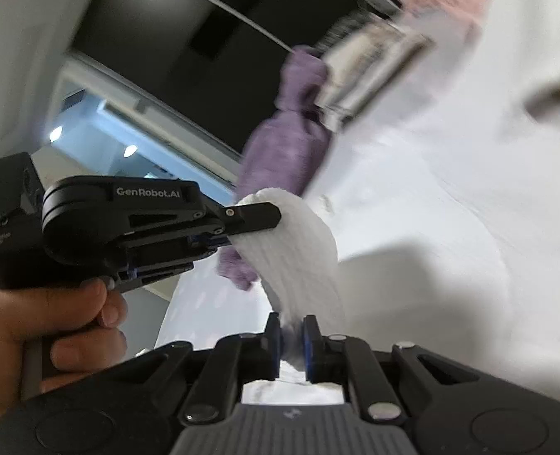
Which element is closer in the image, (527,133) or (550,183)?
(550,183)

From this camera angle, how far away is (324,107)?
70.2 cm

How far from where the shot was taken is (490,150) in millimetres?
297

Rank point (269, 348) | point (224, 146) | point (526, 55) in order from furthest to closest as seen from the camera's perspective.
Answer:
point (224, 146), point (526, 55), point (269, 348)

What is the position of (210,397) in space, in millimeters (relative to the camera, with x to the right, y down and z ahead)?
(-16, 36, 59)

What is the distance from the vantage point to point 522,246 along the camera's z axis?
0.675 feet

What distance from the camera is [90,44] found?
177.0 centimetres

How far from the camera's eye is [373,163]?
1.697 feet

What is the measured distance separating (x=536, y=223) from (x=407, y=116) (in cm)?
36.1

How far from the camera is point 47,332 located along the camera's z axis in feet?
0.351

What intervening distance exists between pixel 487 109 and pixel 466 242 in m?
0.214

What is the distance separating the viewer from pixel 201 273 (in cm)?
117.3

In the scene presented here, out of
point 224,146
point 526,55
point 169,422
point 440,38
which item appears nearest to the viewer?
point 169,422

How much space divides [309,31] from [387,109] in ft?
4.735

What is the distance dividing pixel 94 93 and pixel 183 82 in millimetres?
831

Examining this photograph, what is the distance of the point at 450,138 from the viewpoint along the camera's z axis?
37.3 centimetres

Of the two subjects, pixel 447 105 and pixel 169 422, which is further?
pixel 447 105

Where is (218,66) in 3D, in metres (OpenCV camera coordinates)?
(-0.417, -1.077, 1.850)

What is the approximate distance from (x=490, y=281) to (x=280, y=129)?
0.649 metres

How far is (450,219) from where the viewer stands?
0.987 feet

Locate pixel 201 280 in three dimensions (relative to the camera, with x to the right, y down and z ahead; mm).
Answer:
(-284, 188, 1091)

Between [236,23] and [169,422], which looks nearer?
[169,422]

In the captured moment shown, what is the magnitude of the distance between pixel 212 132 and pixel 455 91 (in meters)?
1.969
